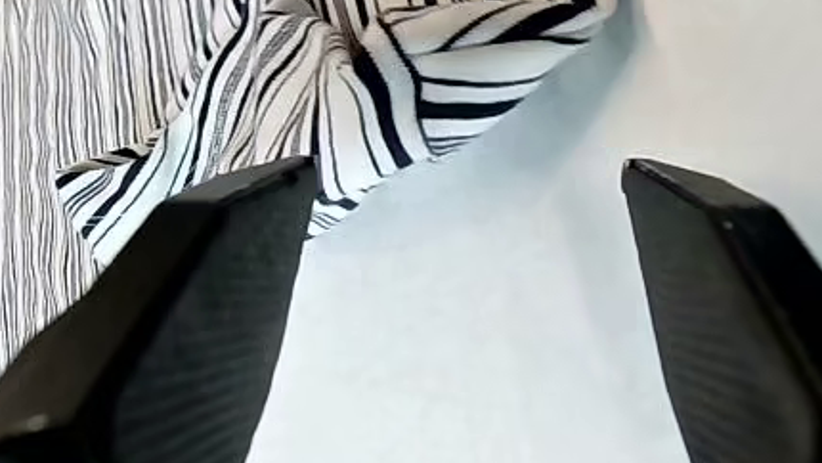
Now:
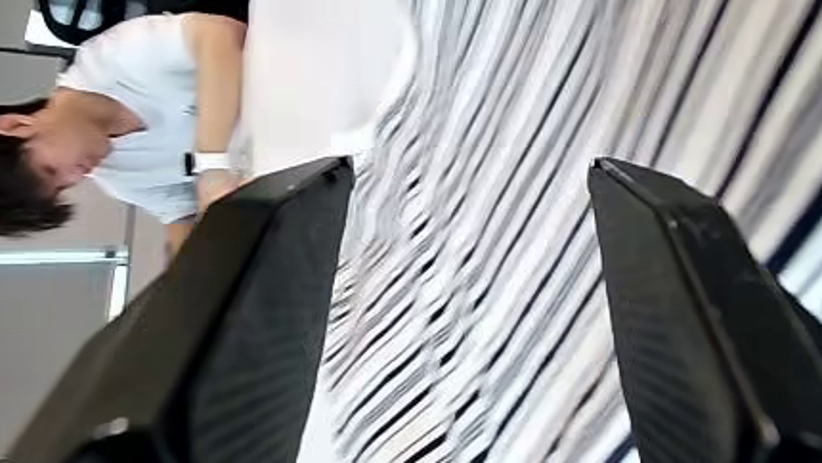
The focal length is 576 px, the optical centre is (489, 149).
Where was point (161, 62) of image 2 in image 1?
out of view
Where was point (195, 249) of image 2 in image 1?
on the gripper
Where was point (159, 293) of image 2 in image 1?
on the gripper
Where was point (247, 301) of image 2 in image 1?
on the gripper
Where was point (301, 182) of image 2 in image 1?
on the gripper
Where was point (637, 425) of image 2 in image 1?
on the gripper
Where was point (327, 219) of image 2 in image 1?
on the gripper
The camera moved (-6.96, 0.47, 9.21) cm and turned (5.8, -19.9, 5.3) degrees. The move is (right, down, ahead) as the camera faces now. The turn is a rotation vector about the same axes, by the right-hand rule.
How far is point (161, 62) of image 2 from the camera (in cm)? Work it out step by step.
In image 1: out of view, so can't triangulate
Estimated depth ≈ 103.4 cm
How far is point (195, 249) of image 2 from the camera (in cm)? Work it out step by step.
In image 1: it moves with the camera, so can't triangulate
Estimated depth ≈ 6.7 cm
